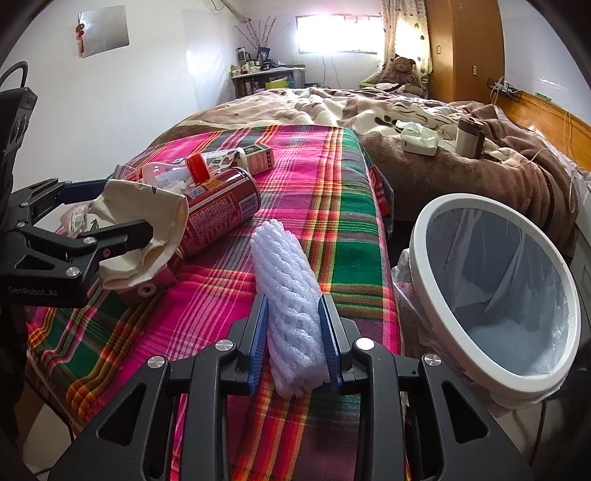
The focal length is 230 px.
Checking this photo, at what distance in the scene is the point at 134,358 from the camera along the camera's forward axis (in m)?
0.114

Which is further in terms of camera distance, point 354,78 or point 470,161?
point 354,78

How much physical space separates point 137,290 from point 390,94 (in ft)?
5.692

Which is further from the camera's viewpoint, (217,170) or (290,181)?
(290,181)

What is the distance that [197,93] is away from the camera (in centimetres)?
153.3

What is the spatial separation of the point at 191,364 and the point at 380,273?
0.132 m

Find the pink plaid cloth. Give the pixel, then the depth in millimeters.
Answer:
(332, 177), 256 millimeters

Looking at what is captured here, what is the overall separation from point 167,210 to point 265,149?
169 mm

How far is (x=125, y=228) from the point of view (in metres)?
0.108

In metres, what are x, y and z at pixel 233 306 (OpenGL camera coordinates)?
(-0.038, -0.040, -0.144)

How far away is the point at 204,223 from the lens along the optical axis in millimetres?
166

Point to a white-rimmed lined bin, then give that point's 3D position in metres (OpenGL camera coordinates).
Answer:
(480, 201), at (0.234, 0.055, -0.204)

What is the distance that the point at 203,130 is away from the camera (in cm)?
63.2

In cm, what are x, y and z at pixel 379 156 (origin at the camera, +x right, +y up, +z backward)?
(21.6, 21.4, -48.8)

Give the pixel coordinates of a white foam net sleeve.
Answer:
[291,296]

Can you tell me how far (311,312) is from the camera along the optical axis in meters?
0.104

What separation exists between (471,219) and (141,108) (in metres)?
1.730

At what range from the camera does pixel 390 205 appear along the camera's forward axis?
479 mm

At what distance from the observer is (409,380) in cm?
6.2

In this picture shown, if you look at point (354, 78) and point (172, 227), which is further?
point (354, 78)
